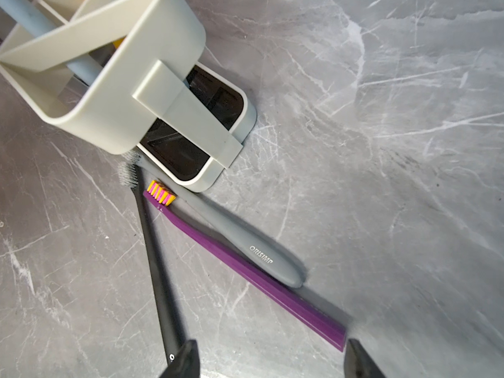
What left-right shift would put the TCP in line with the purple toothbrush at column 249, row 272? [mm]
16 mm to the left to line up with the purple toothbrush at column 249, row 272.
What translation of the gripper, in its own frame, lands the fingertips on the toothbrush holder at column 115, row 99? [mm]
71 mm to the left, 68 mm up and 66 mm forward to reach the toothbrush holder at column 115, row 99.
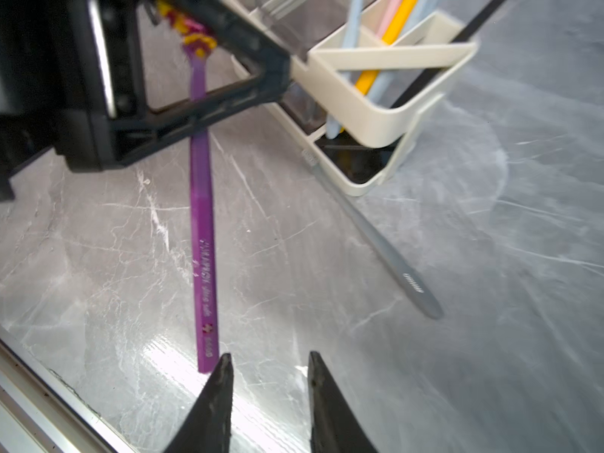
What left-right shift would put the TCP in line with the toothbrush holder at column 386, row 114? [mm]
67 mm to the right to line up with the toothbrush holder at column 386, row 114.
